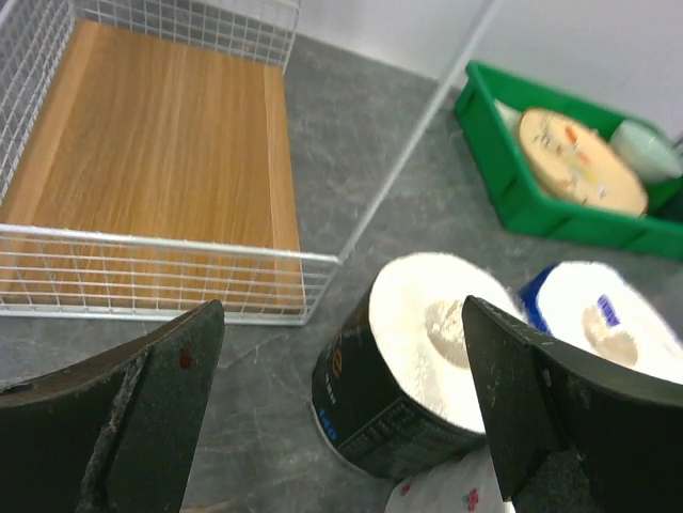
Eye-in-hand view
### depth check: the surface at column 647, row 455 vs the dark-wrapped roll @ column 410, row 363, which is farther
dark-wrapped roll @ column 410, row 363

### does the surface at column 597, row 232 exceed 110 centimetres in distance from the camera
No.

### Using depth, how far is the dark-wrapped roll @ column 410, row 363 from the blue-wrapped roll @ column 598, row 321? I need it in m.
0.132

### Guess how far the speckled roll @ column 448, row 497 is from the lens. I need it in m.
0.199

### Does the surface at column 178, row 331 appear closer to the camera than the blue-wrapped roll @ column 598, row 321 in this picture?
Yes.

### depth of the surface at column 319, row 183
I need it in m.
0.388

